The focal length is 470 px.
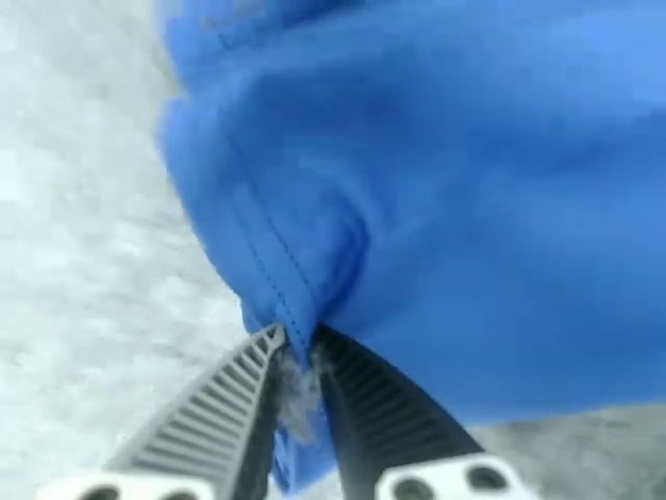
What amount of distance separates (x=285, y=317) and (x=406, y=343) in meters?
0.040

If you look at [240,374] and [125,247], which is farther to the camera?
[125,247]

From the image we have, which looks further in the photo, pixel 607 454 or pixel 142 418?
pixel 142 418

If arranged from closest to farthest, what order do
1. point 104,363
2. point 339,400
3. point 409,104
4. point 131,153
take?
point 339,400
point 409,104
point 131,153
point 104,363

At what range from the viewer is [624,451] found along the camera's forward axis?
0.151 metres

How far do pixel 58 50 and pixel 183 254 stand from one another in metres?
0.078

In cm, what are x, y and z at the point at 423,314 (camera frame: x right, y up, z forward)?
(2.8, -1.9, 14.4)

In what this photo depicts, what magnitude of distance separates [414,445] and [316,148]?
8.9 cm

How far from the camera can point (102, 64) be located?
15.3cm

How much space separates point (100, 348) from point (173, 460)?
118mm

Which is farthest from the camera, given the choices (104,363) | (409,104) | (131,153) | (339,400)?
(104,363)

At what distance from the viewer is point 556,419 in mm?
150

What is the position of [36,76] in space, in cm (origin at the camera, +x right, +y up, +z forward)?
(-9.9, 5.9, 15.9)

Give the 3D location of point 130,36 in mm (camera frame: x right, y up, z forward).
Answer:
(-63, 68, 149)

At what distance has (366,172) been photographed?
0.460 ft

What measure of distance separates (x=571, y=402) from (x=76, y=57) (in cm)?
19.0

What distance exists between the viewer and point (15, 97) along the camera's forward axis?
162 mm

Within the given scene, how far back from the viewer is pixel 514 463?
159 mm

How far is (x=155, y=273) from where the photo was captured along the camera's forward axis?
168mm

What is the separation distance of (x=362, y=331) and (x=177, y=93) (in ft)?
0.309

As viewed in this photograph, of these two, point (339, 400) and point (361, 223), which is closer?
point (339, 400)

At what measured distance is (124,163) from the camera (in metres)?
0.160

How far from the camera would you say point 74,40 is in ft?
0.501
